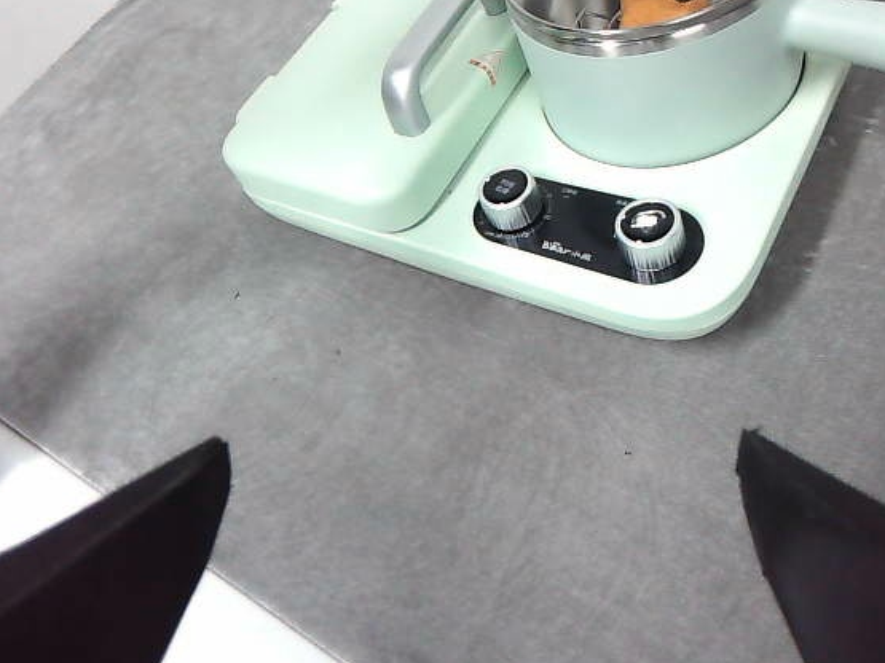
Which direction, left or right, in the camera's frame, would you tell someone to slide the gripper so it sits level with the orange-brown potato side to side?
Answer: right
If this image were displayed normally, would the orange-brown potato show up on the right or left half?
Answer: right
